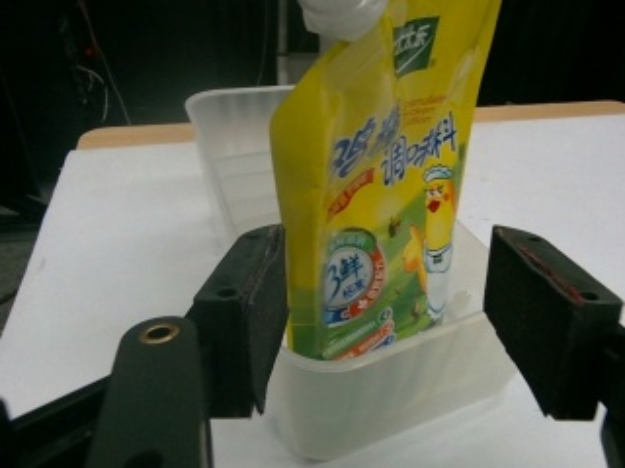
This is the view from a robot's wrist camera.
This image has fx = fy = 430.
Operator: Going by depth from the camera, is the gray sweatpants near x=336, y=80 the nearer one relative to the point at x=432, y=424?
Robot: not in frame
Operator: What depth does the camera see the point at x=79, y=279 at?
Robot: 284 mm
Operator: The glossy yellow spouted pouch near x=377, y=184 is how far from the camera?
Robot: 172 mm
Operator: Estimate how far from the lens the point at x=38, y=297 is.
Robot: 271 mm
